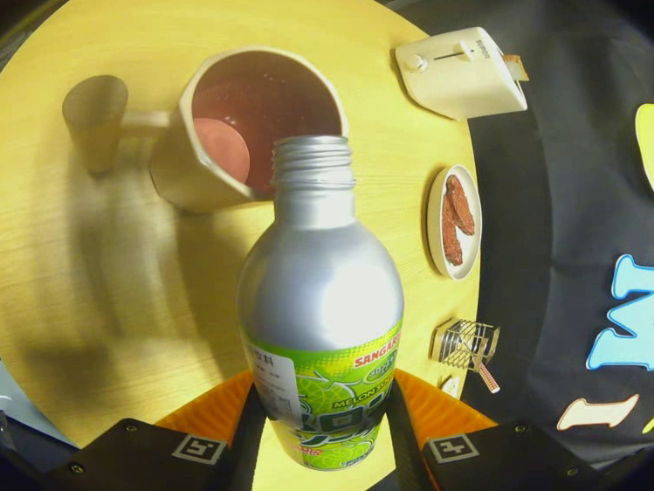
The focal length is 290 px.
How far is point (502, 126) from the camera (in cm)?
51.0
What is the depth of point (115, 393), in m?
0.161
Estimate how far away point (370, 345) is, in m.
0.086
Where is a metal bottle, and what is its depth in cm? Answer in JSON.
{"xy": [320, 300], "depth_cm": 8.0}
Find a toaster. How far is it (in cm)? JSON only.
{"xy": [459, 72], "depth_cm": 27.9}
